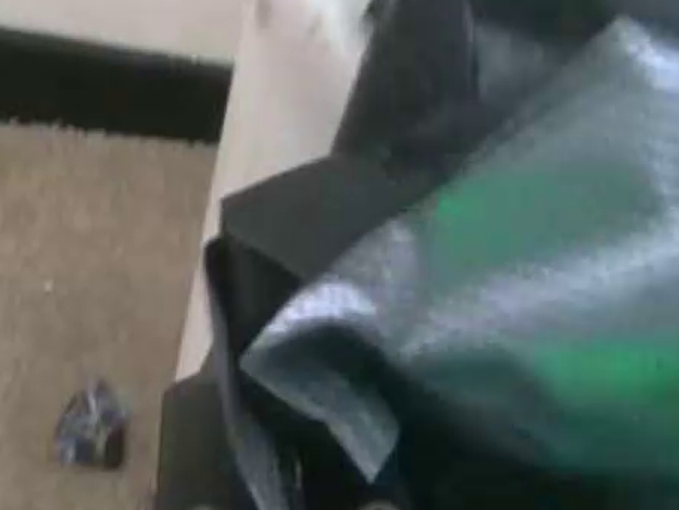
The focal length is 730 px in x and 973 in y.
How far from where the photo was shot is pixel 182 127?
534mm

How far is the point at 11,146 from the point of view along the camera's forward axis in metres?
0.469

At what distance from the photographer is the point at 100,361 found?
1.336ft

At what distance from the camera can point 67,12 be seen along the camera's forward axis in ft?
1.558

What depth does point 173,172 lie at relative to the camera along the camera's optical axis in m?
0.518

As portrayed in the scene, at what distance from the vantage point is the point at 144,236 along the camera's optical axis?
0.474 meters

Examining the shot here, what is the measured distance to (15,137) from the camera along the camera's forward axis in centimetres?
47.4

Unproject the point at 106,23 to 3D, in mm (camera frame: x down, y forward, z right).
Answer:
(-121, 489, -160)

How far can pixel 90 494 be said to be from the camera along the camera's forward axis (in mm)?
362

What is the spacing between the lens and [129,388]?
0.405 m
